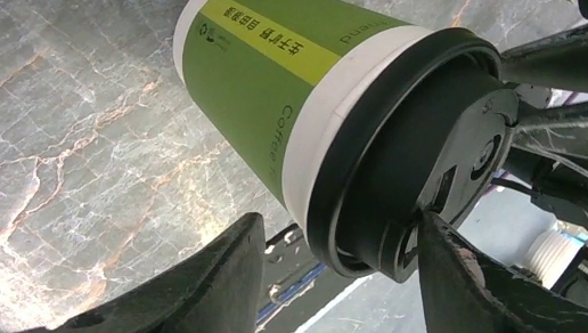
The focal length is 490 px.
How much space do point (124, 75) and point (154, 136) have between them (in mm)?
34

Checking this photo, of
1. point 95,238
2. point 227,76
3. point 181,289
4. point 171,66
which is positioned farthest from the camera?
point 95,238

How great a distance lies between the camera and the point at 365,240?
0.138 meters

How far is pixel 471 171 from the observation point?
0.156m

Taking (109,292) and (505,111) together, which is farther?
(109,292)

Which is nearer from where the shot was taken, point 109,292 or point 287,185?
point 287,185

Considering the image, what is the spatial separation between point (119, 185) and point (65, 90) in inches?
2.12

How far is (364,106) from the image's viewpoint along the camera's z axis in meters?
0.130

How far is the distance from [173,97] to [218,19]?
0.055 metres

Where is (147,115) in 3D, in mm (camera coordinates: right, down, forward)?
(-64, -22, 224)

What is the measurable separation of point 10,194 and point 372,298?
1.157 feet

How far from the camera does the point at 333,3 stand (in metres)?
0.171

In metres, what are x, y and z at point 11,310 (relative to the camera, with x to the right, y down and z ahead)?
(-0.125, 0.065, 0.235)

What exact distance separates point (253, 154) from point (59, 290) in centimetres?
14.2

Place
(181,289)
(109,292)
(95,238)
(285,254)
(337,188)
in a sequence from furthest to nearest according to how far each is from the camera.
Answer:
1. (285,254)
2. (109,292)
3. (95,238)
4. (337,188)
5. (181,289)

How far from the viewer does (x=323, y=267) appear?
0.386 m

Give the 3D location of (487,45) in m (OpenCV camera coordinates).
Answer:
(0.059, -0.037, 0.144)

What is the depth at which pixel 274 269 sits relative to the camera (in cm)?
35.1

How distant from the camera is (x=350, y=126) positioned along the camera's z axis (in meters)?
0.130

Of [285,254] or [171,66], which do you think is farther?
[285,254]

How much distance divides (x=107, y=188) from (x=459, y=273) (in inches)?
7.15

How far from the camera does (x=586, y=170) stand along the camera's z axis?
0.595 ft

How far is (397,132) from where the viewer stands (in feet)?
0.429
